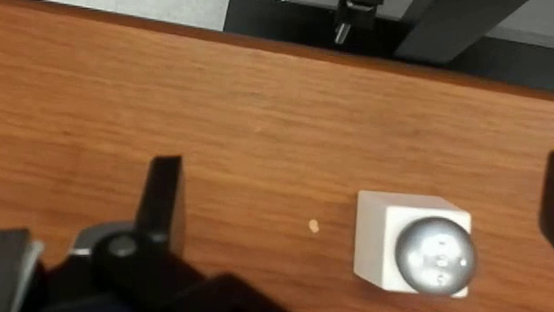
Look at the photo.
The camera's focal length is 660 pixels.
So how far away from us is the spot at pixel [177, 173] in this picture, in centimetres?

approximately 14.6 centimetres

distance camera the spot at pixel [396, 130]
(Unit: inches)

approximately 11.7 inches

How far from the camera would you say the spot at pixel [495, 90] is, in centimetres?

approximately 29.8 centimetres

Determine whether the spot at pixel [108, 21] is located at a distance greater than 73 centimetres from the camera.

no

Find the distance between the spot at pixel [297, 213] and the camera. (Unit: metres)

approximately 0.296 metres

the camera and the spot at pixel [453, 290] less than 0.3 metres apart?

yes

